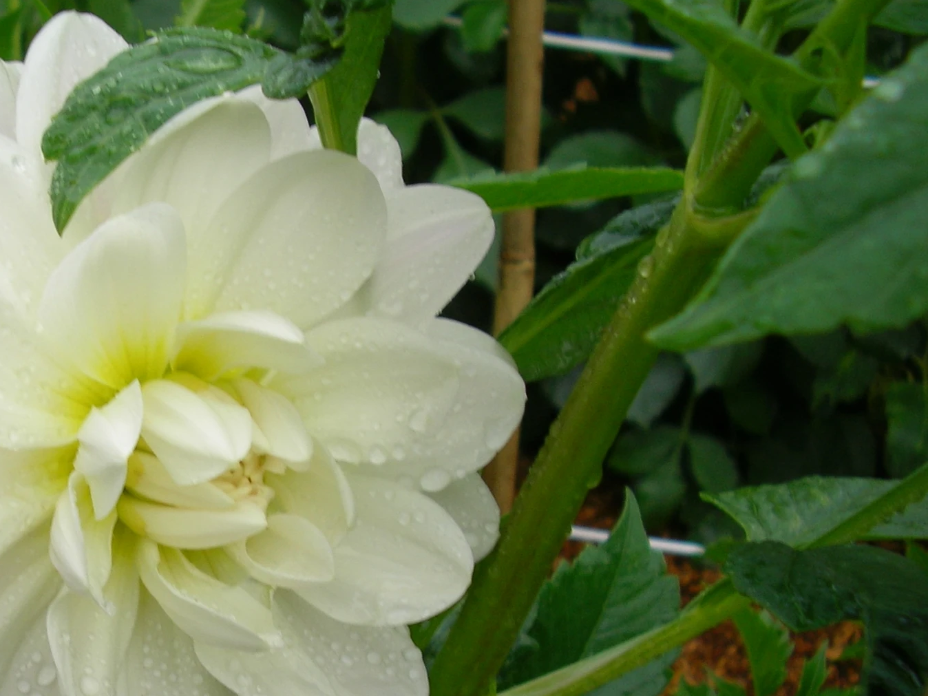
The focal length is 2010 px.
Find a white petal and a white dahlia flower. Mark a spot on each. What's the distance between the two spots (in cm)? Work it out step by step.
White petal: at (409, 396), depth: about 30.1 cm
White dahlia flower: at (120, 448), depth: about 28.9 cm
Offset in the image plane: about 4.4 cm
Depth offset = 30.1 - 28.9 = 1.2 cm
Total distance = sqrt(offset in the image plane^2 + depth offset^2) = sqrt(4.4^2 + 1.2^2) = 4.6 cm
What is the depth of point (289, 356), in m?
0.297
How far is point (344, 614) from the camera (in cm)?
30.8
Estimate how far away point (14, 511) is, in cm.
30.0
